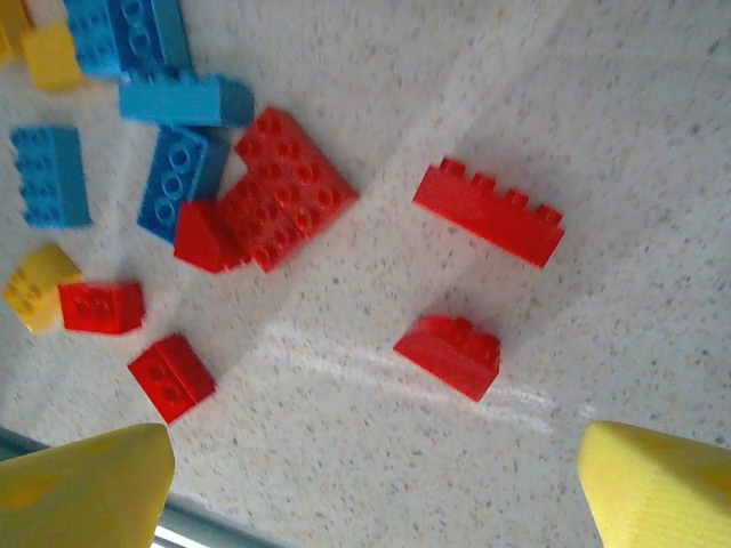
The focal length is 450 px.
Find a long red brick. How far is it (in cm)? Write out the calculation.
Location: (489, 211)
Edge pixels: (423, 176), (557, 244)
Size in the image = sqrt((557 - 423)^2 + (244 - 176)^2) = 150 px
Real size: about 6.3 cm
Depth = focal length * real size / size in the image = 450 * 6.3 / 150 = 18.9 cm
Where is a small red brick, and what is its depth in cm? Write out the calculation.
Location: (171, 375)
Edge pixels: (151, 346), (193, 406)
Size in the image = sqrt((193 - 151)^2 + (406 - 346)^2) = 73 px
Real size: about 4.5 cm
Depth = focal length * real size / size in the image = 450 * 4.5 / 73 = 27.7 cm
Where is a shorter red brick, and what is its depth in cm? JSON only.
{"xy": [449, 354], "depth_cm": 20.9}
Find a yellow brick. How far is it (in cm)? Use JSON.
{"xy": [40, 283], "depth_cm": 29.9}
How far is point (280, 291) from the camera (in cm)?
26.5
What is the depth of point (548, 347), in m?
0.225
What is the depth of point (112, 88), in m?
0.272
